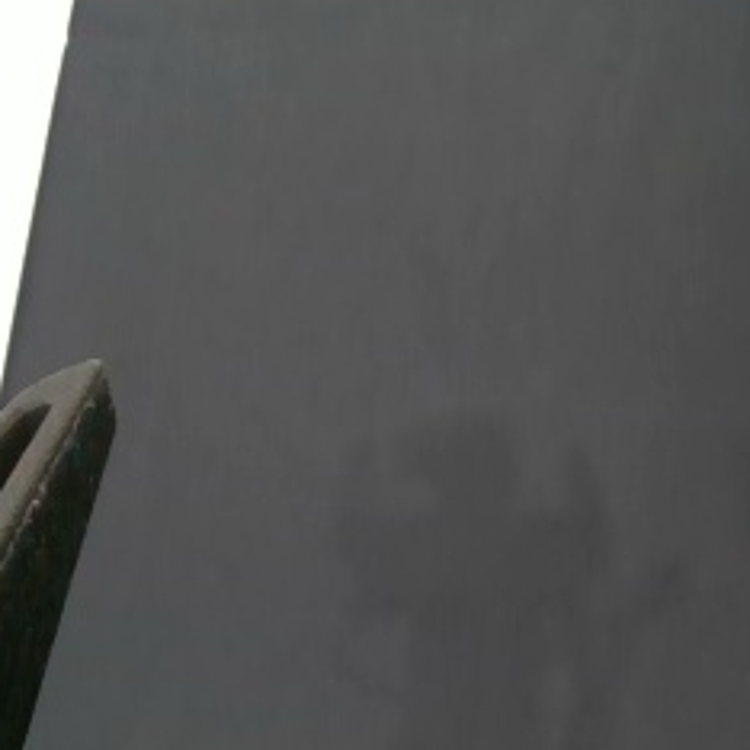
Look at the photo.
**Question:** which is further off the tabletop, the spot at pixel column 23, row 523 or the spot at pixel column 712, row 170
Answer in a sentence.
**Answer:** The one that's higher is the spot at pixel column 23, row 523.

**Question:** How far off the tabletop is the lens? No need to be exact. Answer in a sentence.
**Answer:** The camera is 49 cm above the tabletop.

